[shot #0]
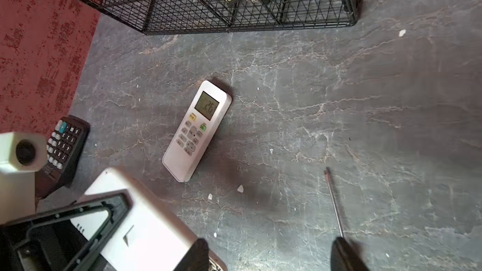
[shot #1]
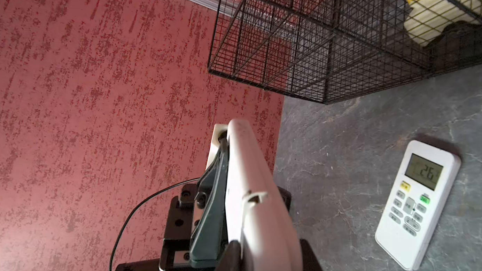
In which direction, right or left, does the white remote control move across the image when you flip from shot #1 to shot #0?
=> Left.
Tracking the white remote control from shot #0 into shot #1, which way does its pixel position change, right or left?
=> Right.
